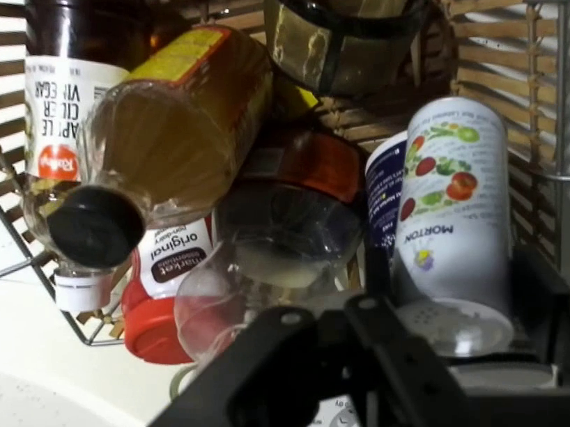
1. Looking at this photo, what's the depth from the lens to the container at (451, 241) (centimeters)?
16.1 cm
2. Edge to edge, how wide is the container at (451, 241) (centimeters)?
3.7 cm
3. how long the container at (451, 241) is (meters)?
0.097 m
